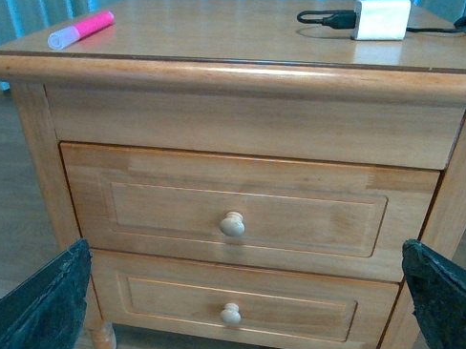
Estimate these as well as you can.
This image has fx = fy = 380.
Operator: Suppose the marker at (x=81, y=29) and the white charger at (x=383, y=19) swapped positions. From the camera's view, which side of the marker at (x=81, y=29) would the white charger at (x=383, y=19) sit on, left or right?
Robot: Left
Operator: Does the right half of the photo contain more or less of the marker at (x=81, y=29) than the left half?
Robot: Less
